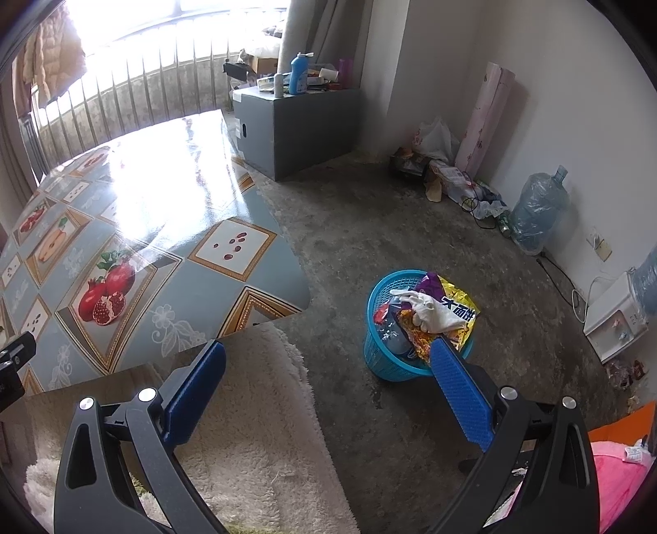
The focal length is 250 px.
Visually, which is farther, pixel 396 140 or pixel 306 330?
pixel 396 140

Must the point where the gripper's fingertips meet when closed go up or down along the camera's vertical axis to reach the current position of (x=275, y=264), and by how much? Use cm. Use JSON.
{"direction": "up", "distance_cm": 4.3}

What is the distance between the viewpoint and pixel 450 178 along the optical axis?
1128 millimetres

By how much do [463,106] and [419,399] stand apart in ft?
5.447

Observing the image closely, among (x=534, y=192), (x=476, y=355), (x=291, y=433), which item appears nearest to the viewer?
(x=291, y=433)

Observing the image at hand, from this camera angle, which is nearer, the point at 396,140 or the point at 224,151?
the point at 224,151

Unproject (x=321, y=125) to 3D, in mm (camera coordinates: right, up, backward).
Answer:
(-19, 707, -1081)

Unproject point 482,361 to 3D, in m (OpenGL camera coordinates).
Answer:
(0.502, -0.287, -0.661)

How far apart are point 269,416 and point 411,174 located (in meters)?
1.233

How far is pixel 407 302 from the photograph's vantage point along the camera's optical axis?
50.5 centimetres

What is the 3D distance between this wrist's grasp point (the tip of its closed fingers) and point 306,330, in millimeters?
588

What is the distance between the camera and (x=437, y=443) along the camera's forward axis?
0.512m

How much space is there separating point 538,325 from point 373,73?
4.825 feet

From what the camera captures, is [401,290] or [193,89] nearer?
[401,290]

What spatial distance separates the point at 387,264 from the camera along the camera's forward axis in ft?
2.870

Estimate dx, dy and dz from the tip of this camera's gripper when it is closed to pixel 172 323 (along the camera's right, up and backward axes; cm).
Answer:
(-12.6, -0.5, -4.7)

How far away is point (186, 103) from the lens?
1641 mm

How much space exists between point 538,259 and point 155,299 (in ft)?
5.003

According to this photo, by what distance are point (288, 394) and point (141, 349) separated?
0.148 m

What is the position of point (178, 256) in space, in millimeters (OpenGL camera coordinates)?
(-144, 15, -218)

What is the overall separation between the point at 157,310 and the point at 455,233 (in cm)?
113.6

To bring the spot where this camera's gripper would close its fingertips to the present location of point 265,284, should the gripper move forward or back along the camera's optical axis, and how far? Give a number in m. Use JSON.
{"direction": "forward", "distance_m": 0.081}

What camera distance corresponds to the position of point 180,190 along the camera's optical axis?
28.4cm

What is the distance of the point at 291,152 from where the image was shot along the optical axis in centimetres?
107.2

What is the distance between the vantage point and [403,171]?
1166mm

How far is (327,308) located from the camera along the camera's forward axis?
0.748m

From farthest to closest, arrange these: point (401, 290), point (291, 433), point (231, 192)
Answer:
point (401, 290)
point (231, 192)
point (291, 433)
